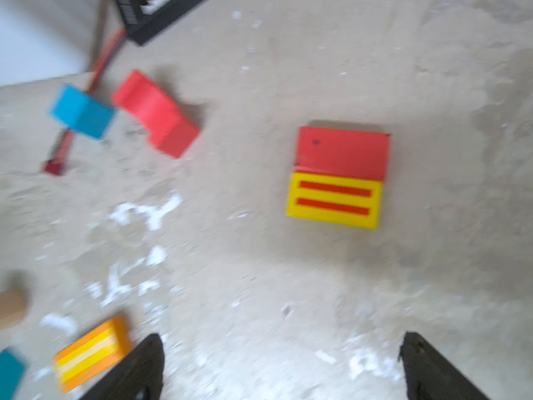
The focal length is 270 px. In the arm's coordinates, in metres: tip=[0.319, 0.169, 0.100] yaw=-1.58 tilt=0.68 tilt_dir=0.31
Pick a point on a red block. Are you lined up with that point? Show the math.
Red block: at (340, 152)
Where the gripper would land if lowered straight down: (312, 298)
Gap right in the image ≈ 0.023 m
Gap up in the image ≈ 0.090 m
Image right, in the arm's axes = (cos(yaw), sin(yaw)) = (cos(-1.58), sin(-1.58)) = (-0.009, -1.000)
Image up, in the arm's axes = (-sin(yaw), cos(yaw)) = (1.000, -0.009)
Move = gap right · image right + gap up · image up = 0.023 · (-0.009, -1.000) + 0.090 · (1.000, -0.009) = (0.090, -0.024) m
New position = tip + move = (0.319, 0.169) + (0.090, -0.024) = (0.409, 0.145) m
Length of the move = √(0.090² + (-0.024)²) = 0.093 m
Lined up (within 0.02 m)? 0.093 ≥ 0.02, so no
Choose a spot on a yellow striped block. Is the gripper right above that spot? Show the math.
Yellow striped block: at (334, 200)
Where the gripper would land if lowered straight down: (312, 298)
Gap right in the image ≈ 0.017 m
Gap up in the image ≈ 0.060 m
Image right, in the arm's axes = (cos(yaw), sin(yaw)) = (cos(-1.58), sin(-1.58)) = (-0.009, -1.000)
Image up, in the arm's axes = (-sin(yaw), cos(yaw)) = (1.000, -0.009)
Move = gap right · image right + gap up · image up = 0.017 · (-0.009, -1.000) + 0.060 · (1.000, -0.009) = (0.060, -0.018) m
New position = tip + move = (0.319, 0.169) + (0.060, -0.018) = (0.379, 0.151) m
Length of the move = √(0.060² + (-0.018)²) = 0.063 m
Lined up (within 0.02 m)? 0.063 ≥ 0.02, so no
